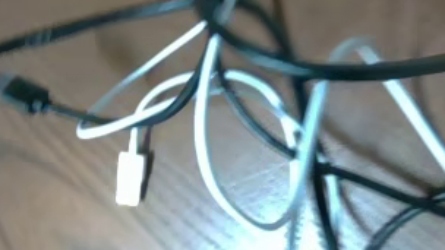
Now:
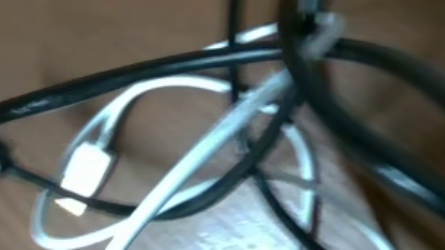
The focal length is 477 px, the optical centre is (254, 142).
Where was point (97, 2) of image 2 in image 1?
out of view
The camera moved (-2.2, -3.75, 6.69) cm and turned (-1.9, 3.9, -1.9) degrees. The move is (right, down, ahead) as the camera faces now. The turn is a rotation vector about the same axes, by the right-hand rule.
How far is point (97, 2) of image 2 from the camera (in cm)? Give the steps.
In image 1: out of view, so can't triangulate
Estimated depth ~ 18.3 cm
